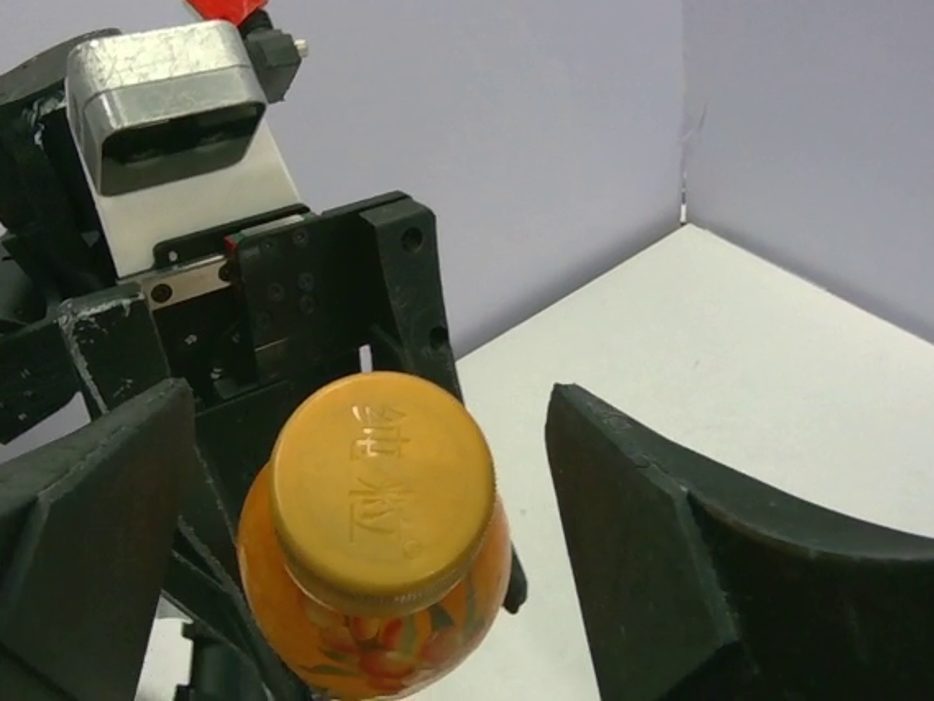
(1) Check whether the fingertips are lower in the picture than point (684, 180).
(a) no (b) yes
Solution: b
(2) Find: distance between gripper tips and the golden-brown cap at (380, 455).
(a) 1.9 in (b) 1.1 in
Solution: b
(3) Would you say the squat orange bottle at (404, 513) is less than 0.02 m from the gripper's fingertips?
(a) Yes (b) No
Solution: b
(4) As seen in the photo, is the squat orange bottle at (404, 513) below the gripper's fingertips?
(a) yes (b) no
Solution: a
